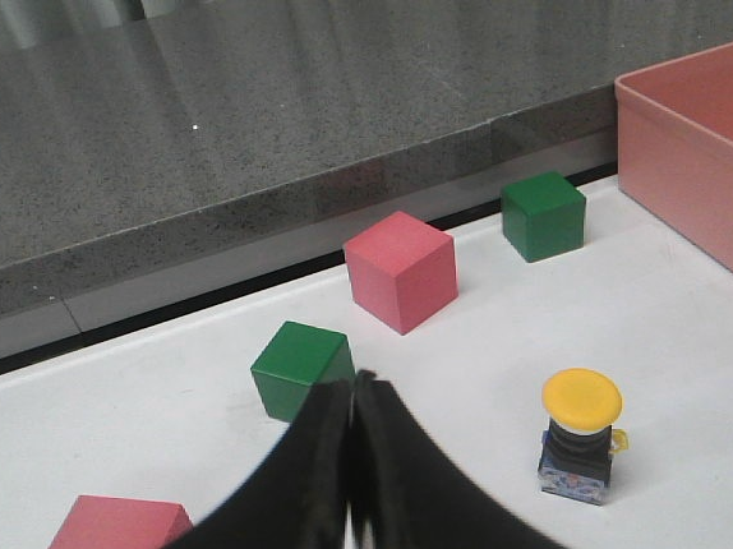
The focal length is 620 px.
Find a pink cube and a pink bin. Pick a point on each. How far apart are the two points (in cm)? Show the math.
Pink cube: at (401, 262), depth ~ 45.4 cm
Pink bin: at (696, 181), depth ~ 47.0 cm
Offset in the image plane ~ 22.8 cm
Depth offset = 47.0 - 45.4 = 1.6 cm
Distance = sqrt(offset in the image plane**2 + depth offset**2) = sqrt(22.8**2 + 1.6**2) = 22.9 cm
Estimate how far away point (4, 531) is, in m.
0.403
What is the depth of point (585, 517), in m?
0.350
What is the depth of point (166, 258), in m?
0.503
